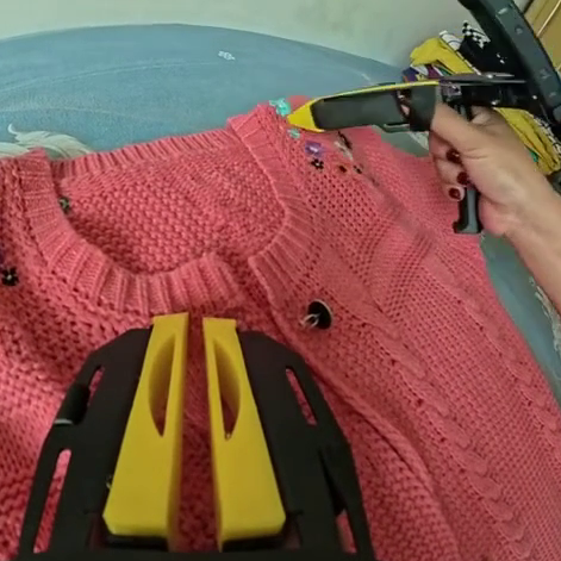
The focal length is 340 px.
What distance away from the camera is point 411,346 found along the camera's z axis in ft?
0.753

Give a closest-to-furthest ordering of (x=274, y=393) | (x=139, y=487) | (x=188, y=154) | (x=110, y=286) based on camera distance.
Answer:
(x=139, y=487), (x=274, y=393), (x=110, y=286), (x=188, y=154)

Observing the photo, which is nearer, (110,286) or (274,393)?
(274,393)

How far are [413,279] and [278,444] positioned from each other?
0.738ft

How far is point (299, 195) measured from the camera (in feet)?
0.835

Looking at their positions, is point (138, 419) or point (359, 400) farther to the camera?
point (359, 400)

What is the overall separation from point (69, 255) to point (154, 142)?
12.3 centimetres

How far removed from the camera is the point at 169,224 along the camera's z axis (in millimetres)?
194

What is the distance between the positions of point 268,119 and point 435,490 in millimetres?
291

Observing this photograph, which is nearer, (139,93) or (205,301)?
(205,301)

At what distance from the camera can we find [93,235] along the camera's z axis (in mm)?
170

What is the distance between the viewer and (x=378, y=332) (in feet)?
0.713

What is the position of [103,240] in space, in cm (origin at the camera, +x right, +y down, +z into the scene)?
(-9.8, -2.6, 17.1)

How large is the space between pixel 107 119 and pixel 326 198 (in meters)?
0.183

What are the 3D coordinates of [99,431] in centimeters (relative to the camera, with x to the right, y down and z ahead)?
(-4.3, 3.6, 6.7)

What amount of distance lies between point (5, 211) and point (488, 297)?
408mm

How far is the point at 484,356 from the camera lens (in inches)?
10.63

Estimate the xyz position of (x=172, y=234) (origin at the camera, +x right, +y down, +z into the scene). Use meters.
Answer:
(-0.063, -0.029, 0.191)

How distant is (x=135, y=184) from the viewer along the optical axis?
0.198 metres

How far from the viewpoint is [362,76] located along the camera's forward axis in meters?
0.583

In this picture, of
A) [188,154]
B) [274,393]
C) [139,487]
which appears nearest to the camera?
[139,487]

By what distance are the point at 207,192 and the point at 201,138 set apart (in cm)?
6.3

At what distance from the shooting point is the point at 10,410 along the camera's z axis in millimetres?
97
